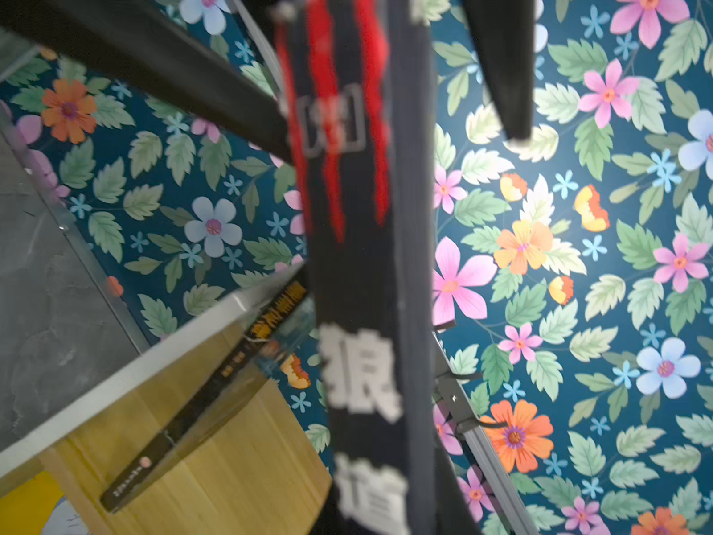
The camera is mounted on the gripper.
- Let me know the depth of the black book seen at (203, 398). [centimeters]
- Around 18.6 cm
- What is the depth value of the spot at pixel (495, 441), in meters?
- Around 0.469 m
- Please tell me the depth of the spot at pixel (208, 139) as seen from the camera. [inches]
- Around 18.7 in
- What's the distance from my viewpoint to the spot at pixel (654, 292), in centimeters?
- Around 38.1 cm
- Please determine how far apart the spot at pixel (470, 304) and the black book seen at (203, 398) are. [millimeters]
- Around 364 mm
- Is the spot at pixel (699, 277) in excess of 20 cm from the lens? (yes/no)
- Yes
